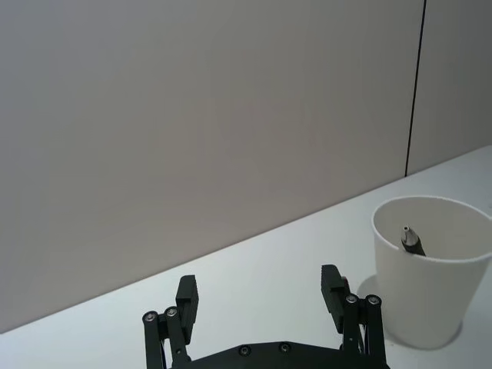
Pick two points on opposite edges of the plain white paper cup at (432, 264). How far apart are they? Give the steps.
Physical size ≈ 13.3 cm
Endpoints: (432, 197), (432, 347)
Size in the image = 347 - 197 = 150 px
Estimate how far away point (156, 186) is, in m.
0.354
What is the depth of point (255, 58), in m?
0.345
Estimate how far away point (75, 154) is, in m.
0.308
